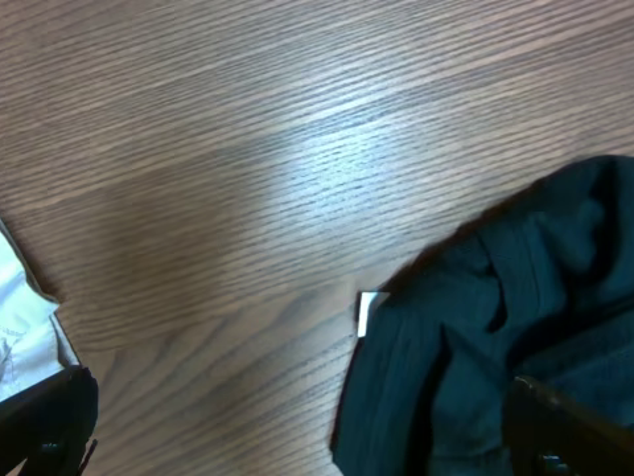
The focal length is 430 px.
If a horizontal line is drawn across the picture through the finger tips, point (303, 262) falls above it.
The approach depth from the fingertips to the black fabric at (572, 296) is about 12.5 centimeters.
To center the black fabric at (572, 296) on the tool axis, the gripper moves 14.8 centimeters right and 5.9 centimeters down.
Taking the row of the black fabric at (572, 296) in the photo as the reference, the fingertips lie below it.
